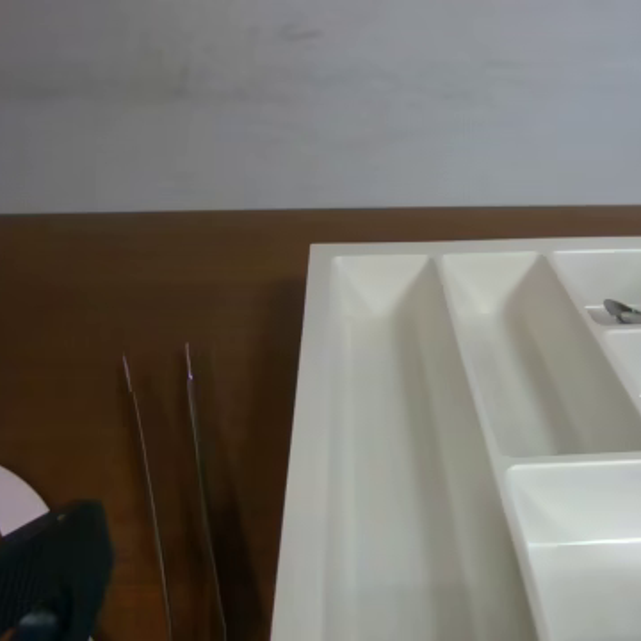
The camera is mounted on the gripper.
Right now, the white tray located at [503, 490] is 0.170m from the gripper tips.
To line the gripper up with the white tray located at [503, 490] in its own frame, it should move 0.051m to the right and 0.105m down.
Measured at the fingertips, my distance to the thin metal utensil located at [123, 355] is 0.354m.
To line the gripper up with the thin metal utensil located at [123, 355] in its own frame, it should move 0.183m to the left and 0.124m down.
